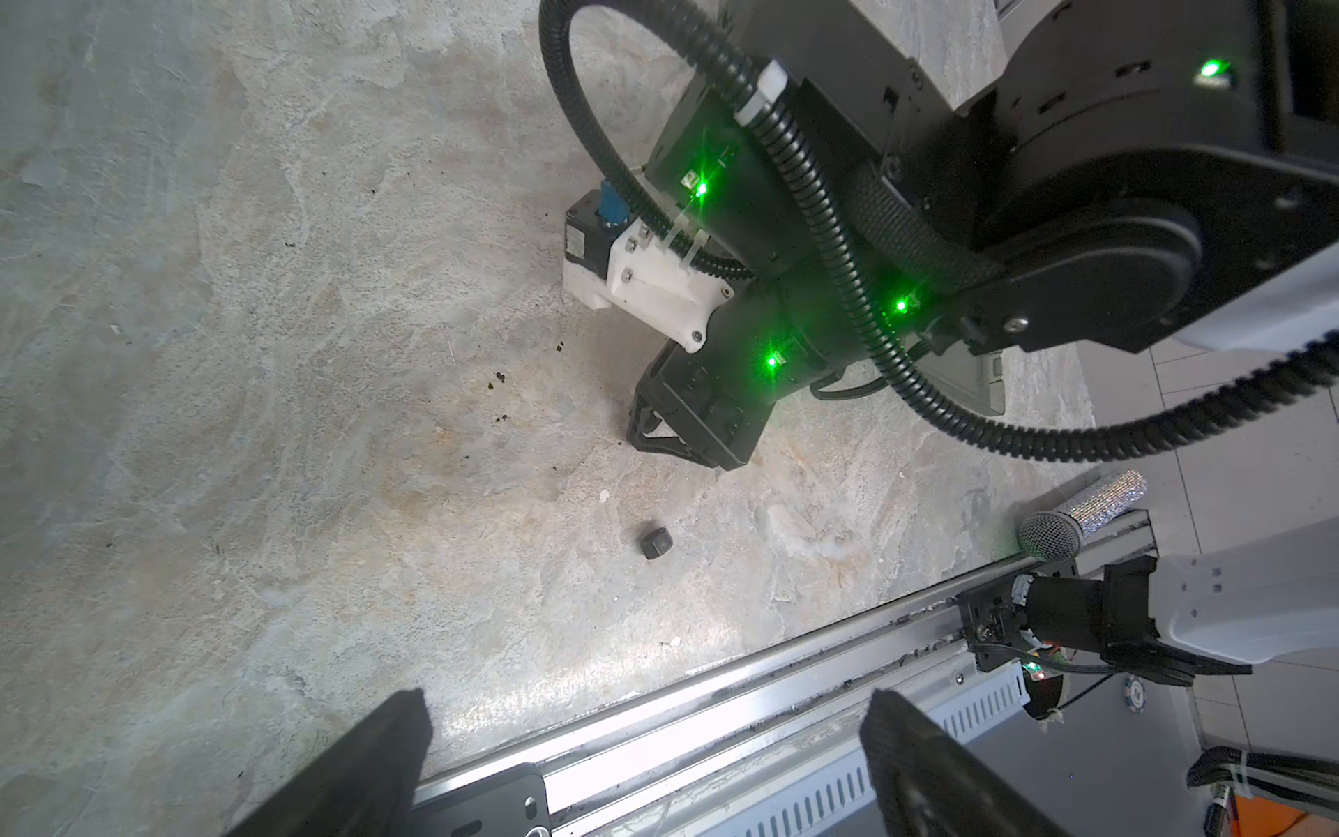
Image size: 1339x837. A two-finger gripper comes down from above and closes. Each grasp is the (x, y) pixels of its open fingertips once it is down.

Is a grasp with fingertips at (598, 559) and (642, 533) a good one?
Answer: No

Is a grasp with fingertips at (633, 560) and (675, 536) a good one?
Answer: Yes

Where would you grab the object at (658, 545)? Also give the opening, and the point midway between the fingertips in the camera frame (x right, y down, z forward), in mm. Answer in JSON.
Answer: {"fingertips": [[641, 520], [664, 564]], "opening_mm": 34, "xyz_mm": [4, 65, 331]}

